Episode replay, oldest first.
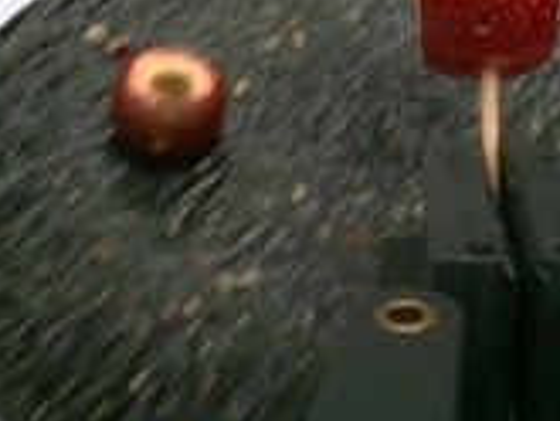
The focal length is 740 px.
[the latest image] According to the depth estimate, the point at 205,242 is 19.0 cm from the camera.
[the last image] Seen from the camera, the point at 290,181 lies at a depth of 20.5 cm.
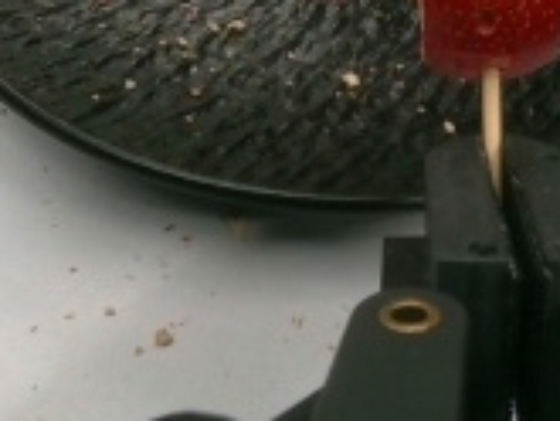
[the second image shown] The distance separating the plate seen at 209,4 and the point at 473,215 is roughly 13.2 cm.
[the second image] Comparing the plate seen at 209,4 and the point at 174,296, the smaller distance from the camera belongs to the point at 174,296.
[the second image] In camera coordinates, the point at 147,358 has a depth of 14.9 cm.
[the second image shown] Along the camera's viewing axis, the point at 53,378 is 14.7 cm out.
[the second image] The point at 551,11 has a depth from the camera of 7.8 cm.
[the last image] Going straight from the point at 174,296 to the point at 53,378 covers 2.6 cm.
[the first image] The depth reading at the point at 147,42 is 22.9 cm.
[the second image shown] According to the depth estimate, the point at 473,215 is 8.3 cm from the camera.
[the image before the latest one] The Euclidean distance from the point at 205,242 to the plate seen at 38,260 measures 3.7 cm.
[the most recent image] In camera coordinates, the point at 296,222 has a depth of 16.7 cm.
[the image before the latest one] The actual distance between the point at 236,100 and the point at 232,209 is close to 4.0 cm.
